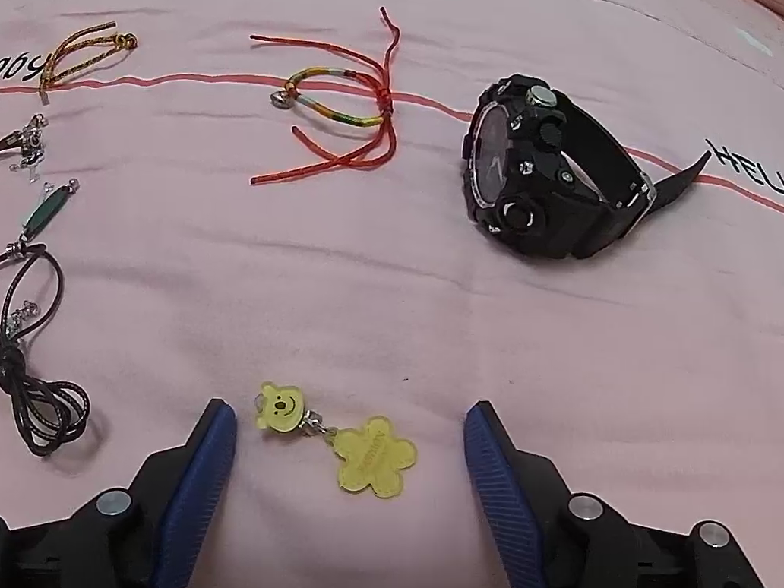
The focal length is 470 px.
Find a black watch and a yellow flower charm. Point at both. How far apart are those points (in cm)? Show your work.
Black watch: pixel (546, 204), depth: about 12.8 cm
Yellow flower charm: pixel (374, 454), depth: about 10.7 cm
Gap across the image: about 8.4 cm
Depth gap = 12.8 - 10.7 = 2.1 cm
Straight-line distance = sqrt(gap across the image^2 + depth gap^2) = sqrt(8.4^2 + 2.1^2) = 8.7 cm
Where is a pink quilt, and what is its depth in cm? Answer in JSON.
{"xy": [745, 365], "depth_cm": 12.1}
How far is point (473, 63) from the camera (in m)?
0.211
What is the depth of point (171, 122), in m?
0.176
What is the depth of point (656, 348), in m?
0.125
